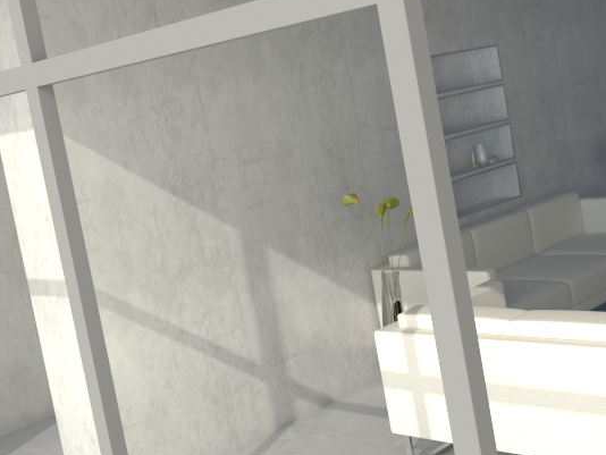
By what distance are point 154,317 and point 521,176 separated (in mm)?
2859

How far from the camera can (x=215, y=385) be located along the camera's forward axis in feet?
15.7

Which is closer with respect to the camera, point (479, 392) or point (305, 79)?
point (479, 392)

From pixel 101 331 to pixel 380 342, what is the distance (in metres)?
2.09

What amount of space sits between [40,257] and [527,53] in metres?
3.50

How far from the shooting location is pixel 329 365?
17.3ft

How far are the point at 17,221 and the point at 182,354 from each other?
952 millimetres

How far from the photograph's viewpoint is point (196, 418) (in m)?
4.72

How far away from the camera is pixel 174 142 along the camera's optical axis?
15.3ft

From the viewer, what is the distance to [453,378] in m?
1.42

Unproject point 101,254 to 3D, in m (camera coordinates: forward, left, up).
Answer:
(4.40, 0.86, -0.11)

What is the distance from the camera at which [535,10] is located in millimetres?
6558

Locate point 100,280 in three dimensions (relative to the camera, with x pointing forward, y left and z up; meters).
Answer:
(4.39, 0.86, -0.22)

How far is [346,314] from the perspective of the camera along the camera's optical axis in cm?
535

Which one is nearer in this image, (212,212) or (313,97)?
(212,212)

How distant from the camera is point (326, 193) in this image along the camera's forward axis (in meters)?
5.27

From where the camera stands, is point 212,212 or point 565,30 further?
point 565,30

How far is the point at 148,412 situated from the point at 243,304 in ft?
2.27

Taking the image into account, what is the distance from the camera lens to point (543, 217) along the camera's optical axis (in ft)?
20.2

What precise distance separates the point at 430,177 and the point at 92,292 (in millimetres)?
1040

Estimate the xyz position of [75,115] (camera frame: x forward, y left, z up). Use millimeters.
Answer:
(4321, 962, 478)

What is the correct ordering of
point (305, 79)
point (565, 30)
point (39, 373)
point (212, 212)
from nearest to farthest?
1. point (212, 212)
2. point (305, 79)
3. point (39, 373)
4. point (565, 30)

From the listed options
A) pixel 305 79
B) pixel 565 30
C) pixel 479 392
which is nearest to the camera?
pixel 479 392
